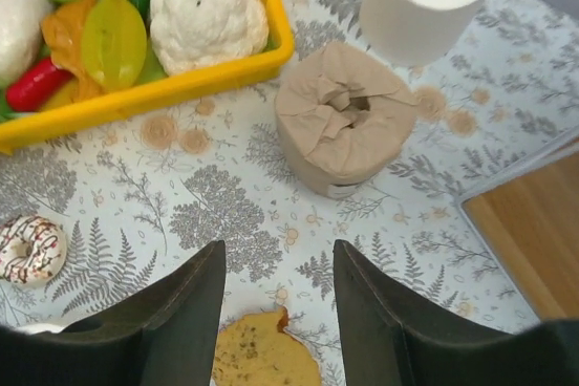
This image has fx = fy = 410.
Question: State whether the yellow tray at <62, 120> appears left or right of the gripper.
Answer: Left

Question: What about the cauliflower at <209, 19>, within 20cm of the jaw tips? (yes/no)
Answer: No

Question: Check the distance from my fingertips to the bread slice.
Answer: Approximately 25.9cm

Question: Depth estimate for the tan roll, please.
Answer: Approximately 32.9cm

Question: how far left-right is the doughnut relative to the hand
Answer: 24.4cm left

Question: Are the gripper and the tan roll aligned to within 4cm? (yes/no)
Answer: No

